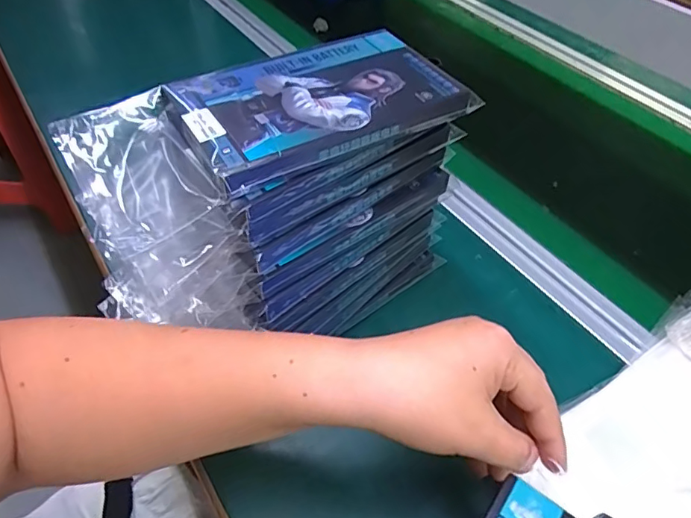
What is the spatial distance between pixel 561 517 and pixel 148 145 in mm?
307

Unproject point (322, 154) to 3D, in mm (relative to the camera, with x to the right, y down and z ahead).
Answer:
(-12, -58, 285)

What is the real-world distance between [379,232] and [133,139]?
16.7cm

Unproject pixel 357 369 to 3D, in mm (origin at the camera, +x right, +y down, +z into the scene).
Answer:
(6, 51, 239)

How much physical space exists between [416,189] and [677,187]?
0.526 metres

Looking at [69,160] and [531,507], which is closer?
[531,507]

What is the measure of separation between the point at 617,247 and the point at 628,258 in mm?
25

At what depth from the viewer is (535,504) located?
25.0 centimetres

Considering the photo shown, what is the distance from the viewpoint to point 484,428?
0.244 m

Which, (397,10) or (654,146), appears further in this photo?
(397,10)

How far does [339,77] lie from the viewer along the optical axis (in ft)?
1.064

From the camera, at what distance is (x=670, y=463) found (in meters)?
0.333

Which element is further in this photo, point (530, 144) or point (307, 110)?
point (530, 144)

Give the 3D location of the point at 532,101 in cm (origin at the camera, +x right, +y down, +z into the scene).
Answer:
(25.3, -21.4, 70.3)

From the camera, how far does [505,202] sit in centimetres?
74.6

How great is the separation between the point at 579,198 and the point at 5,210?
60.72 inches

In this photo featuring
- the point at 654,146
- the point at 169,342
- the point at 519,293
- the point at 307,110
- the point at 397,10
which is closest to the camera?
the point at 169,342

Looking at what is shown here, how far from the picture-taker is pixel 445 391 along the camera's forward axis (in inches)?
9.31

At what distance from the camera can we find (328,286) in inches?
13.61

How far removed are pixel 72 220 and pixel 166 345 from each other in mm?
1496

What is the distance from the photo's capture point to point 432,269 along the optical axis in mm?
440

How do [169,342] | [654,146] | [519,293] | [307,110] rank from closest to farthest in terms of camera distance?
[169,342], [307,110], [519,293], [654,146]

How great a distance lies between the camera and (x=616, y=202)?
0.733m
